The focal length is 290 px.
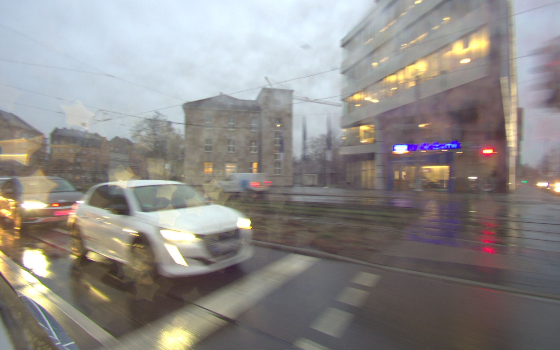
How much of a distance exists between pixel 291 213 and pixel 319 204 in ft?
19.1

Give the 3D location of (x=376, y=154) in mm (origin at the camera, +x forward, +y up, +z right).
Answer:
(33677, 2234, 11618)

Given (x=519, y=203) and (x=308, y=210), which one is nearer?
(x=308, y=210)

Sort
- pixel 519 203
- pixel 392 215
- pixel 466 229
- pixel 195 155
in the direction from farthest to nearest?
pixel 195 155
pixel 519 203
pixel 392 215
pixel 466 229

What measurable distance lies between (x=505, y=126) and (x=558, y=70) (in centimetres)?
2646

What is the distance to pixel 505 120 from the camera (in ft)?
82.3

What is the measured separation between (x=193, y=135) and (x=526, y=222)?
42.2m

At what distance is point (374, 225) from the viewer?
8.68m

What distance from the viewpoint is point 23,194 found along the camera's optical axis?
896 cm

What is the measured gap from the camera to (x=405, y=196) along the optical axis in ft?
67.2

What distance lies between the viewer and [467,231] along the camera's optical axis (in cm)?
761

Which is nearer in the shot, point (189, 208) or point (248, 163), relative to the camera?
point (189, 208)

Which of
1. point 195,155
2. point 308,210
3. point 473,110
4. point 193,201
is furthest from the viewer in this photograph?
point 195,155

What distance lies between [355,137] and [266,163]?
1477 cm

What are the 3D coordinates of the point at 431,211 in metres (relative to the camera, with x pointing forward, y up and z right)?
(12.93, -1.64, 6.92)

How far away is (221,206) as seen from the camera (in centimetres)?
522

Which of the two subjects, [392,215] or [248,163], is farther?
[248,163]

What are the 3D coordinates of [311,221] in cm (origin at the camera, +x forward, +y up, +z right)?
(922, -147, 115)

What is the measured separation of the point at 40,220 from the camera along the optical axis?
841cm

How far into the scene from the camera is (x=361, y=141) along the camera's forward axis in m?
38.0

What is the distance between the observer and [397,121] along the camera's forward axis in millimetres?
34328

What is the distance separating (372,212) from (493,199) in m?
11.4

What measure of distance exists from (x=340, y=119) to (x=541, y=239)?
34.7m
